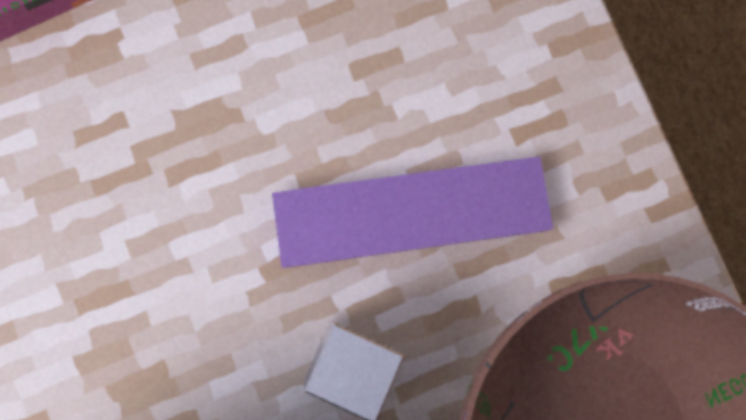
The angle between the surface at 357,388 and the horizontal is 0 degrees.
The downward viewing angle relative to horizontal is 83 degrees.
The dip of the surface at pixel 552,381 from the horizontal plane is 0 degrees.
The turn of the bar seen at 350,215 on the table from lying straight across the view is 8 degrees.
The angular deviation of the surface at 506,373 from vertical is 38 degrees.
